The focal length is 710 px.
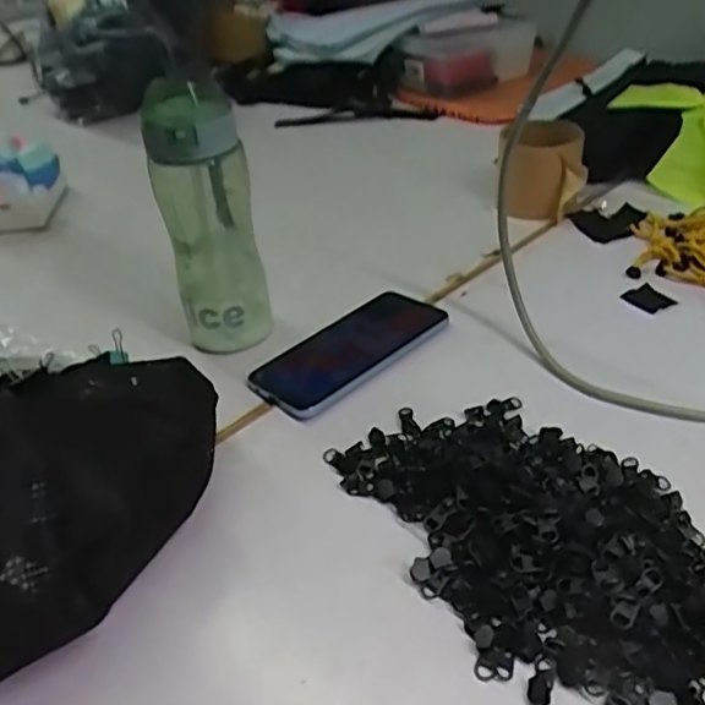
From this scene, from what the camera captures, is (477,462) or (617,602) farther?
(477,462)

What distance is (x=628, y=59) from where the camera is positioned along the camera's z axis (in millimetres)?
1072

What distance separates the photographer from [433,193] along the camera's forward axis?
979 millimetres

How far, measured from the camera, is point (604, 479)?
1.440 ft

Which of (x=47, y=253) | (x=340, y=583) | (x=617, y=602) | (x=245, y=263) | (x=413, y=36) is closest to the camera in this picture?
(x=617, y=602)

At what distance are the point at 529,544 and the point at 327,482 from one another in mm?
135

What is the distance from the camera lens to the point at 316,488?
456 mm

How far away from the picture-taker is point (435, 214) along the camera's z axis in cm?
100.2

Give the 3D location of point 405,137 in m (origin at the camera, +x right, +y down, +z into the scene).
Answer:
(0.072, -0.291, 0.962)

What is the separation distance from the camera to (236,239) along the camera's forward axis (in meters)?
0.528

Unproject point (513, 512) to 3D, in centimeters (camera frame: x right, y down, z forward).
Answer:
(9.3, 9.2, 40.9)

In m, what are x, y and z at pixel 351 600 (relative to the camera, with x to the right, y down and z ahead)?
(0.000, 0.138, 0.394)

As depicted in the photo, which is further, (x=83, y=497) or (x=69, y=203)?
(x=69, y=203)

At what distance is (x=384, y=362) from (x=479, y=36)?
0.664 m

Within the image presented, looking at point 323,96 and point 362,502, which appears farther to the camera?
point 323,96

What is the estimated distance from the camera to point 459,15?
1059mm

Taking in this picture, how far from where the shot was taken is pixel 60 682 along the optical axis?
363 millimetres

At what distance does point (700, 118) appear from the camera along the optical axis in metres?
0.779

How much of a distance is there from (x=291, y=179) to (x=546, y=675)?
680 millimetres

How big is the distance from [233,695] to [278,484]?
0.452 feet

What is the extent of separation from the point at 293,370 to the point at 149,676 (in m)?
0.244

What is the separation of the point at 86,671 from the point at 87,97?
0.813 metres

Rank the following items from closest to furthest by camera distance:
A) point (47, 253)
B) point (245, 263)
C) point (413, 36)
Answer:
point (245, 263) < point (47, 253) < point (413, 36)
